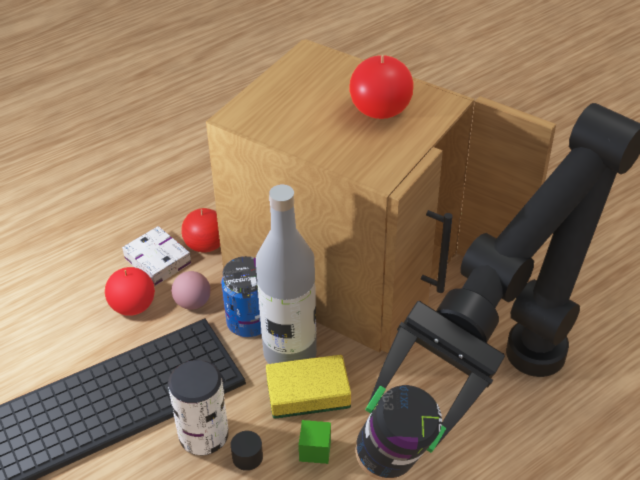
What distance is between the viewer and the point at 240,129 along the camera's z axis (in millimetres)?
1298

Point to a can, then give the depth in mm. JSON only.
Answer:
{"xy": [199, 407], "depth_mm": 1212}

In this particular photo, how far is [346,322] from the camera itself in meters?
1.407

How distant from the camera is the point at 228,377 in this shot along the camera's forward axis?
1357 millimetres

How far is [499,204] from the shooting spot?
4.676 feet

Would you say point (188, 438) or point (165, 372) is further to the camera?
point (165, 372)

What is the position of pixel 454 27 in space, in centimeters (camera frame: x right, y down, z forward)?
(27.2, -42.9, 200.3)

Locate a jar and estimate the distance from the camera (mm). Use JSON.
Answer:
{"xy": [241, 297], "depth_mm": 1364}

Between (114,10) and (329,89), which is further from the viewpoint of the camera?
(114,10)

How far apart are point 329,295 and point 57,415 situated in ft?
1.314

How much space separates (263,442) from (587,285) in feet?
1.807

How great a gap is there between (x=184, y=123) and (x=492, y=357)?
0.839m

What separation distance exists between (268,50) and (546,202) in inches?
35.44

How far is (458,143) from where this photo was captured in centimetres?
139.6

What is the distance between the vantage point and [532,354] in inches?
53.38

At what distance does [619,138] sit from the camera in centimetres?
115.4

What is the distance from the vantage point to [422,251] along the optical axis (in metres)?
1.350

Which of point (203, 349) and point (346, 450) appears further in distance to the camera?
point (203, 349)

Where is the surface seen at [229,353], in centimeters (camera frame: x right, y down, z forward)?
(-12.9, 16.1, 140.9)
